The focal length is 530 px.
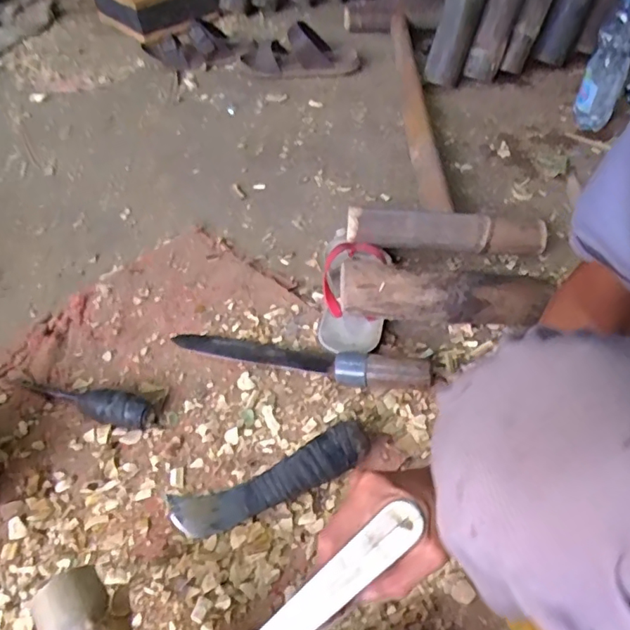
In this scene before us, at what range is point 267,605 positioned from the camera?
1.519 feet

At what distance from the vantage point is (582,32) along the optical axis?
3.331 feet

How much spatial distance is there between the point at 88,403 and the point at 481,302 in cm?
45.5

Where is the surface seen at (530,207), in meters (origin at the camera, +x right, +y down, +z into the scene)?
(0.325, -0.162, 0.802)

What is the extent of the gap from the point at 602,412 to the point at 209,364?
51.4cm

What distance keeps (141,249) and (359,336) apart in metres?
0.36

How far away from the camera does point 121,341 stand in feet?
2.15

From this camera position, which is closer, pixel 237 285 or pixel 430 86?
pixel 237 285

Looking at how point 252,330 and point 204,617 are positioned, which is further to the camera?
point 252,330

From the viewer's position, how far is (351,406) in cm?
58.5

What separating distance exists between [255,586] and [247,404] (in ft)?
0.61

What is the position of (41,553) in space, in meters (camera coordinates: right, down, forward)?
(-0.253, 0.221, 0.488)

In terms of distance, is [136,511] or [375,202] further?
[375,202]

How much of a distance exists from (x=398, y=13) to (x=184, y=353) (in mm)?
899

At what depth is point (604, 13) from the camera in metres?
1.01

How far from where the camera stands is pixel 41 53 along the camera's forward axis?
47.05 inches

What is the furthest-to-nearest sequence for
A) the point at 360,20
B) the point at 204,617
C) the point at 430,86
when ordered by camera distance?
the point at 360,20 → the point at 430,86 → the point at 204,617

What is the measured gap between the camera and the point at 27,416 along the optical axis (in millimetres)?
583

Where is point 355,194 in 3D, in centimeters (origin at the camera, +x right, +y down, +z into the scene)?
(6.3, -18.8, 83.4)

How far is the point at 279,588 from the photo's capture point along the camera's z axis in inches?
18.60

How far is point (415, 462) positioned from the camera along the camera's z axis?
0.55m

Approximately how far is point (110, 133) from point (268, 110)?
29.2 centimetres

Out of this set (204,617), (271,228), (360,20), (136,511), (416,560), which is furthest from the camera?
(360,20)
